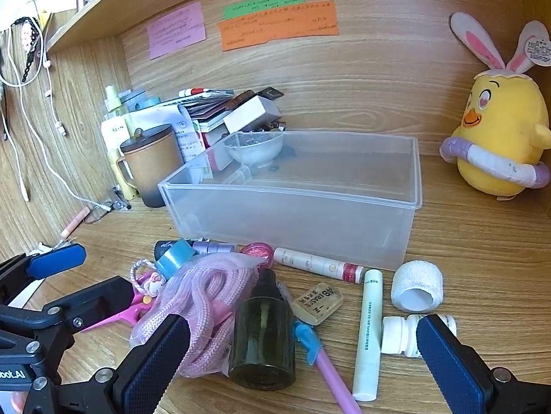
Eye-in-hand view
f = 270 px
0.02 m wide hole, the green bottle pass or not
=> No.
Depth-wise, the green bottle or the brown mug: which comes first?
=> The green bottle.
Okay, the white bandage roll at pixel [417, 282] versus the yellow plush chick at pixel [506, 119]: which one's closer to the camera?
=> The white bandage roll.
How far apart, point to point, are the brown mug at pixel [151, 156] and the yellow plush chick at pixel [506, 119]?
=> ~0.463 m.
